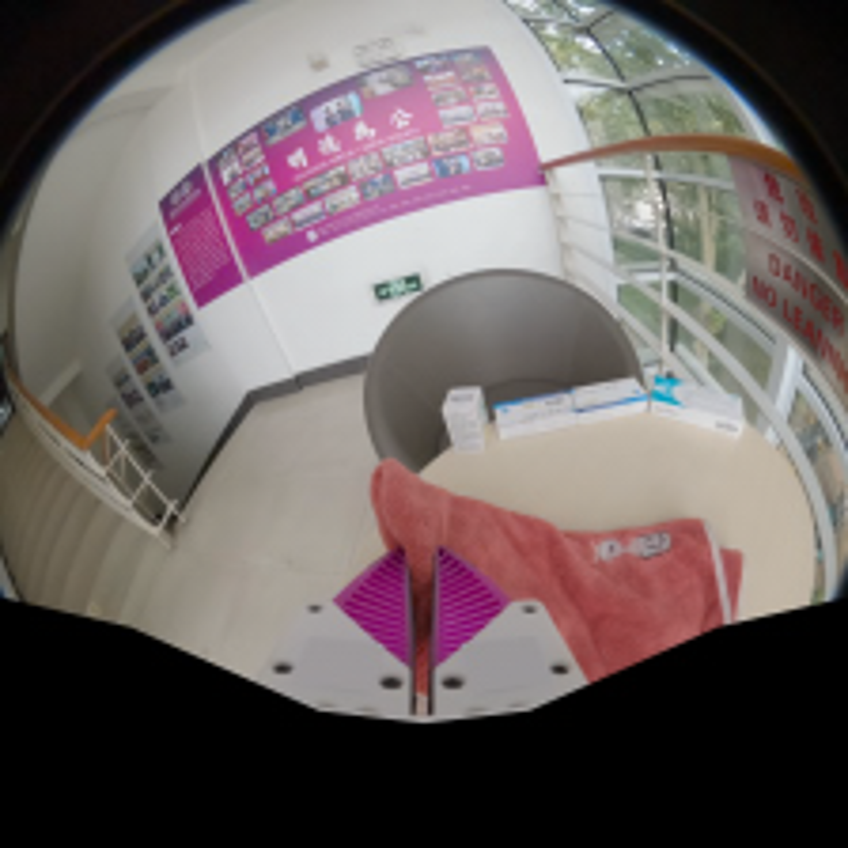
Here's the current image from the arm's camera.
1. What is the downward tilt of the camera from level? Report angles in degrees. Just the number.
35
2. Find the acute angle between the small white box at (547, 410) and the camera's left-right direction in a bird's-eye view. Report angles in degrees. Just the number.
7
